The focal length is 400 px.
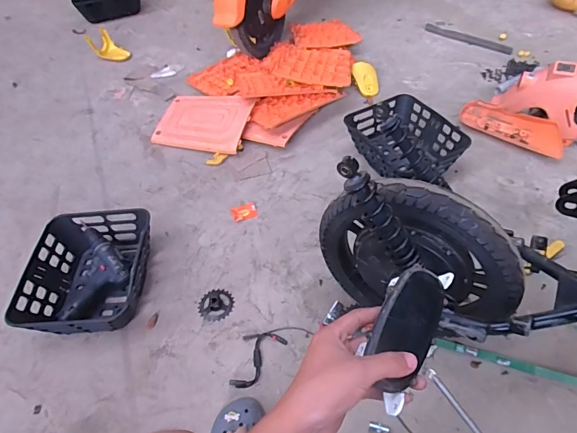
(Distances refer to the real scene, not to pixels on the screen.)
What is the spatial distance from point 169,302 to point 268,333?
269 millimetres

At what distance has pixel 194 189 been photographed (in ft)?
4.29

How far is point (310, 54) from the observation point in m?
1.72

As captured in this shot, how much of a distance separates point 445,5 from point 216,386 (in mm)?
2218

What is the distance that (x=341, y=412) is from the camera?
1.021 ft

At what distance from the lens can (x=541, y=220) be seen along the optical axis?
3.682ft

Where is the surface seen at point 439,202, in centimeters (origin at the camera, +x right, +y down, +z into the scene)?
(24.2, -2.2, 62.7)

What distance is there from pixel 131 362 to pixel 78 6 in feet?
6.88

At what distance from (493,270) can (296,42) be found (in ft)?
4.89

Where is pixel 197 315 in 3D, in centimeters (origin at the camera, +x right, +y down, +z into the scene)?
(-21.9, 24.3, 98.2)

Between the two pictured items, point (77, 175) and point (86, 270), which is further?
point (77, 175)

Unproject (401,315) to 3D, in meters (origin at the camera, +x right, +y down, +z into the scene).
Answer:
(0.110, 0.096, 0.377)

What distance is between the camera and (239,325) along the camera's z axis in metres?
0.96

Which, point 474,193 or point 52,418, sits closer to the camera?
point 52,418

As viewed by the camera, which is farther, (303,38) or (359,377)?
(303,38)

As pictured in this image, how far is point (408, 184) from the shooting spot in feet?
2.16

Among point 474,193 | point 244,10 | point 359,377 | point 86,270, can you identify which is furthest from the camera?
point 244,10

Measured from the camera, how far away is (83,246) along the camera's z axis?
109.3cm

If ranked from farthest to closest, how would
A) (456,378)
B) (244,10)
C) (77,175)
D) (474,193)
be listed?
(244,10) → (77,175) → (474,193) → (456,378)

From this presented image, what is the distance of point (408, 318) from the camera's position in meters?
0.38

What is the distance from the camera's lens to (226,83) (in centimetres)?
170.8

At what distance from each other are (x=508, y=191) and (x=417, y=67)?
820mm

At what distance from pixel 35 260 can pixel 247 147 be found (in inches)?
28.73
